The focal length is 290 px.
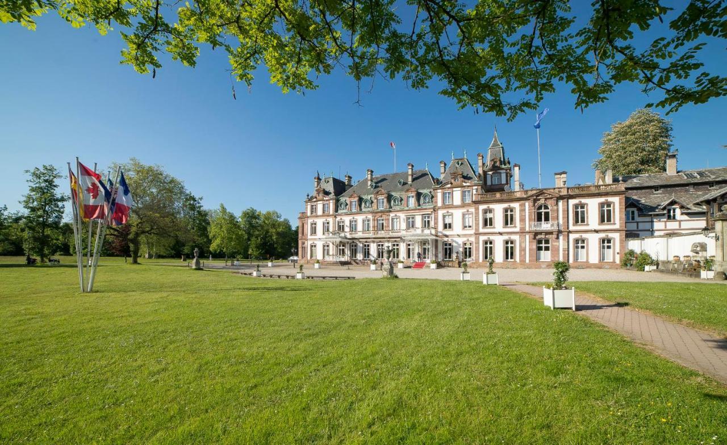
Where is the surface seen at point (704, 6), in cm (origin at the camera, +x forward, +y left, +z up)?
(289, -346, 219)

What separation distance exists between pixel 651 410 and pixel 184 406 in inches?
221

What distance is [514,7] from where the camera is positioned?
3678mm

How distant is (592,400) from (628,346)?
9.17ft

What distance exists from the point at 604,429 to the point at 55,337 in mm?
10395

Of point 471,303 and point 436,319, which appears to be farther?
point 471,303

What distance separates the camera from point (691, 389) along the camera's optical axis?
12.0 feet

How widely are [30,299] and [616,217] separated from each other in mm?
40825

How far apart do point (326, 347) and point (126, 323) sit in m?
6.27

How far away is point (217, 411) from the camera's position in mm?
3508

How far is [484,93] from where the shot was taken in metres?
4.39

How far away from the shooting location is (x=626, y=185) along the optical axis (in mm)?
31469

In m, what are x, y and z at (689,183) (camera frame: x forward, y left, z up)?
(29.05, -33.25, 4.02)

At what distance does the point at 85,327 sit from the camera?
7488 mm

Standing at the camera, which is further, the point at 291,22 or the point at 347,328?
the point at 347,328

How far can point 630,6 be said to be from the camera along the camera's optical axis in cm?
298

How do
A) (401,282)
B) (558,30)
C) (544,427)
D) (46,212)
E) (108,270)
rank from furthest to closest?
(46,212)
(108,270)
(401,282)
(558,30)
(544,427)

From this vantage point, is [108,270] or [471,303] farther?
[108,270]

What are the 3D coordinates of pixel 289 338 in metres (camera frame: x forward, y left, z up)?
(6.40, 1.65, -2.60)

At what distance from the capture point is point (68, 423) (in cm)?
336

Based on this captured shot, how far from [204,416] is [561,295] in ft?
31.1

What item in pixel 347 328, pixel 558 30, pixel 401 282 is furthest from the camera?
pixel 401 282

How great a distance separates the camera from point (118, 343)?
6.21m
